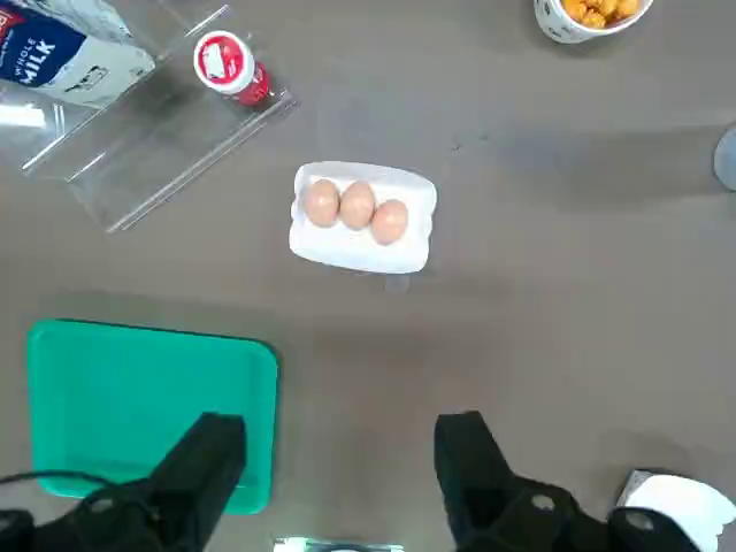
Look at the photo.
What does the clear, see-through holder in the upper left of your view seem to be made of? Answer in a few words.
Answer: Transparent plastic or acrylic
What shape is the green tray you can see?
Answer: Rectangular with rounded corners
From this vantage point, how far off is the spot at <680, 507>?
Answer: 24.5 in or so.
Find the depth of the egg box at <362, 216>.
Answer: Estimated at 21.2 in.
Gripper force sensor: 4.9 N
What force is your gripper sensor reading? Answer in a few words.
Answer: 4.9 N
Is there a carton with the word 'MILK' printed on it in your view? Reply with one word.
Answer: Yes
